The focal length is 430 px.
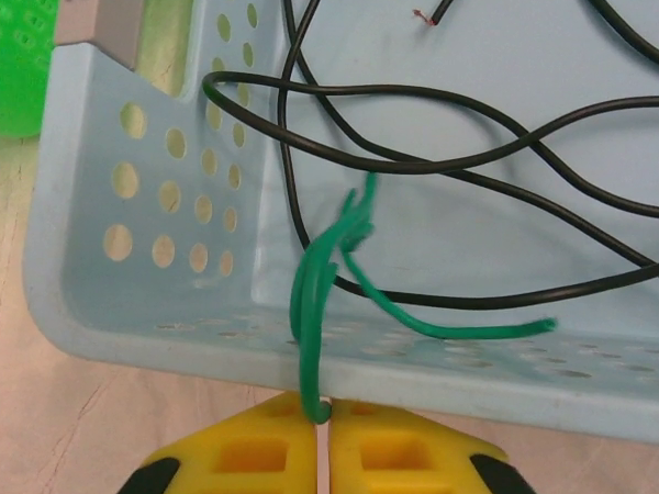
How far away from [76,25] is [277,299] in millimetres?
97

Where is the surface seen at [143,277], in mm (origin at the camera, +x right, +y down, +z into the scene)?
(-45, 7, 103)

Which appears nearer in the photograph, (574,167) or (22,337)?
(574,167)

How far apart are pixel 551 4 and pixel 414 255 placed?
0.096 metres

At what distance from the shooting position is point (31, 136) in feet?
0.655

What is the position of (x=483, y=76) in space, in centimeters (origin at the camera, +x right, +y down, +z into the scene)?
(5.3, -5.8, 14.8)

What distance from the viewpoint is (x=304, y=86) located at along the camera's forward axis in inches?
6.07

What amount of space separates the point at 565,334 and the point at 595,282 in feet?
0.074

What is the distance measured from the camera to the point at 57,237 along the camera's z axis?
3.33 inches

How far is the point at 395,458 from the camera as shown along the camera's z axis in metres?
0.071

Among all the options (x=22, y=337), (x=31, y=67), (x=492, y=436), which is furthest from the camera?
(x=22, y=337)

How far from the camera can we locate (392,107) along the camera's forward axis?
154 mm

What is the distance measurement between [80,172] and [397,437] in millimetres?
81

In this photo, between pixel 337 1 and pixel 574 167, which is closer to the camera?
pixel 574 167

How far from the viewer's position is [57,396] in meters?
0.175

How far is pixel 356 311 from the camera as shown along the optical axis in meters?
0.145

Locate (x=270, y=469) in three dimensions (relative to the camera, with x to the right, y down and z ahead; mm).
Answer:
(-10, 36, 69)

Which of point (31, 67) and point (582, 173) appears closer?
point (582, 173)

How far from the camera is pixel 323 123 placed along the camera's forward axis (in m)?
0.160

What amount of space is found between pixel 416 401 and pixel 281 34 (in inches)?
6.11

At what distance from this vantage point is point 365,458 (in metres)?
0.066

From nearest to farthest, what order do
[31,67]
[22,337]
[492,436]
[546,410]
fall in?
[546,410]
[492,436]
[31,67]
[22,337]

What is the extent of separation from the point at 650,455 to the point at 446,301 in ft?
0.232
